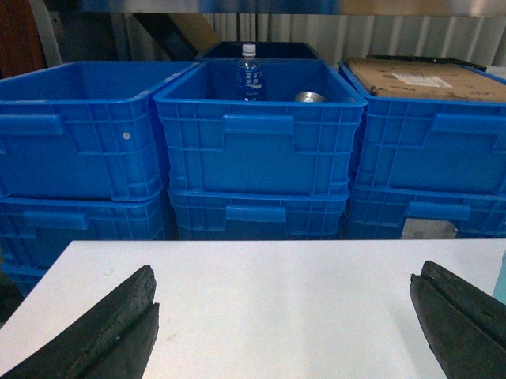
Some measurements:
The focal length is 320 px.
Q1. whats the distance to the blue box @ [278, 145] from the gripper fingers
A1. 39.9 centimetres

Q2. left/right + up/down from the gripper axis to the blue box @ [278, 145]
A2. right by 2.2 centimetres / down by 10.9 centimetres

